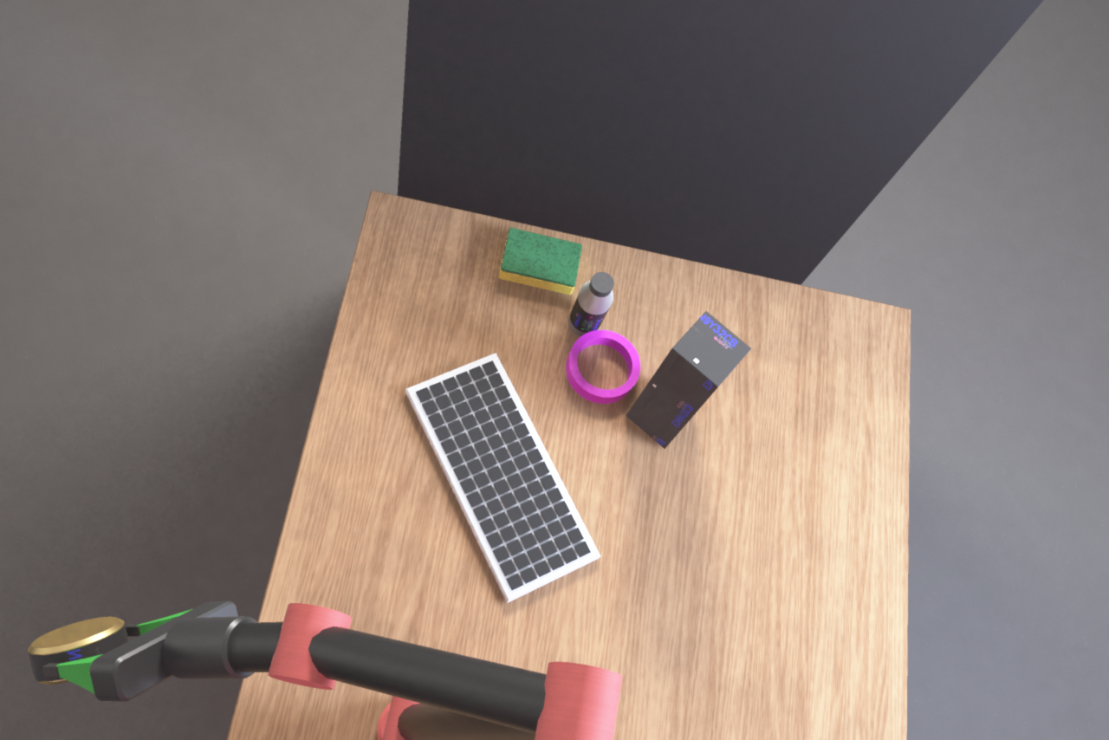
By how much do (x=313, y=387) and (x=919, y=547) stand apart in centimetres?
134.2

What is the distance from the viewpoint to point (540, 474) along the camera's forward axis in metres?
1.314

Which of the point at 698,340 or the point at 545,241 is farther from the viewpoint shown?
the point at 545,241

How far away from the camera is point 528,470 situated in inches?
51.71

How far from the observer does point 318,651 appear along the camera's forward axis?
0.827 meters

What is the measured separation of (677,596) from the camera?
1.302m

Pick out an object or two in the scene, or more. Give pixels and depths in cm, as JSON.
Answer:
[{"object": "bottle", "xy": [592, 304], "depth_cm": 133.5}]

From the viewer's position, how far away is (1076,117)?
2.803 meters

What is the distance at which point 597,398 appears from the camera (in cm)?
136.9

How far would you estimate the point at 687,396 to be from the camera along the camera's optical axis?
1232mm

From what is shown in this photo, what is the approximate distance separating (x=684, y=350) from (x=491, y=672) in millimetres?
530

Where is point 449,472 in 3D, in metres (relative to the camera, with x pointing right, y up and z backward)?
(-0.132, -0.129, -1.298)

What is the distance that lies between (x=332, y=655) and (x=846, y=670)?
2.444ft

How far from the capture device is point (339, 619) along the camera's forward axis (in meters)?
0.852

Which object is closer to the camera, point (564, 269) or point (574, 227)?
point (564, 269)

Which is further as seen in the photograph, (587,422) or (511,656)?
(587,422)

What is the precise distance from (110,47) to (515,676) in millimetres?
2135

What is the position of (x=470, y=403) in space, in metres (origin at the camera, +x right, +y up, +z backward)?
(-0.109, -0.043, -1.335)
